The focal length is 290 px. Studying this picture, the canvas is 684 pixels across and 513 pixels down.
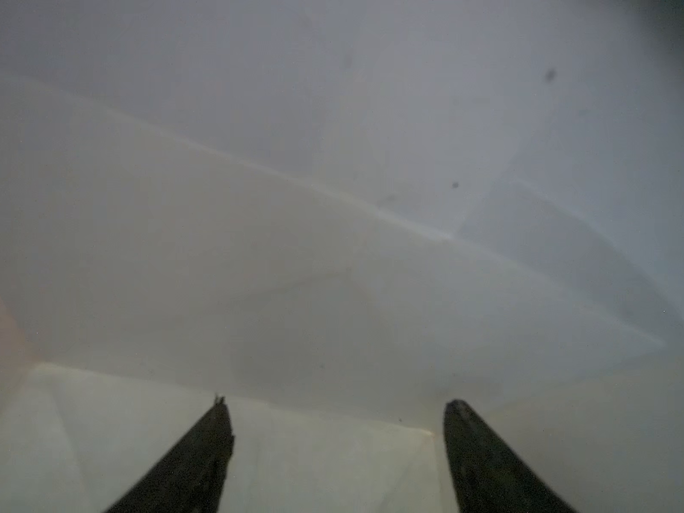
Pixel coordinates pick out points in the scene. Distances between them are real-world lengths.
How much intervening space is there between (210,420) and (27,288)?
6.0cm

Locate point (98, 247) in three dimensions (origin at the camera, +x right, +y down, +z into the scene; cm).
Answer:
(-5.8, -0.2, 6.8)

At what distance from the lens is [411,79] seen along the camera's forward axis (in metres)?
0.042

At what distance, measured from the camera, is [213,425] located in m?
0.082

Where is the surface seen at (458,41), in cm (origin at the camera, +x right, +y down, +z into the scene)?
(1.6, -2.7, 3.9)

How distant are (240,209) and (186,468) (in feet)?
0.193

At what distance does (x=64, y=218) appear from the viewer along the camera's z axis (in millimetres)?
64

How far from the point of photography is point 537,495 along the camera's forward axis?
0.194ft

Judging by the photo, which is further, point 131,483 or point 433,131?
point 131,483

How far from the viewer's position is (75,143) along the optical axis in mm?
53

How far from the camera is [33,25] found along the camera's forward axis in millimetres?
42

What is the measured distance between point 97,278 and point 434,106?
88 mm

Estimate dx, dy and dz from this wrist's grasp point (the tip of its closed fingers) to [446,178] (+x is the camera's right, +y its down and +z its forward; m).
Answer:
(0.020, -0.062, -0.044)

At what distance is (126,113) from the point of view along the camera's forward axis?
0.160 ft

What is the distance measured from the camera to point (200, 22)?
1.58 inches

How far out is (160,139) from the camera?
0.169 feet

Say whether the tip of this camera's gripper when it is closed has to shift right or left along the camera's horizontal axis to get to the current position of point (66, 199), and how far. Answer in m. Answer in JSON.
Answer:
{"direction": "left", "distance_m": 0.057}

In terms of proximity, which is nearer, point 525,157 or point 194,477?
point 525,157

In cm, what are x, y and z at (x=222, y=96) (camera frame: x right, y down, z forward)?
(-1.9, -2.4, 4.6)

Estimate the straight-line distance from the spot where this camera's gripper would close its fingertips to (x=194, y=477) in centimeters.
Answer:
4.2

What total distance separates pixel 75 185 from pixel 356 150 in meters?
0.058

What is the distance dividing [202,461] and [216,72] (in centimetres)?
8.5

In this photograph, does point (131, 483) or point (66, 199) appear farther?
point (131, 483)
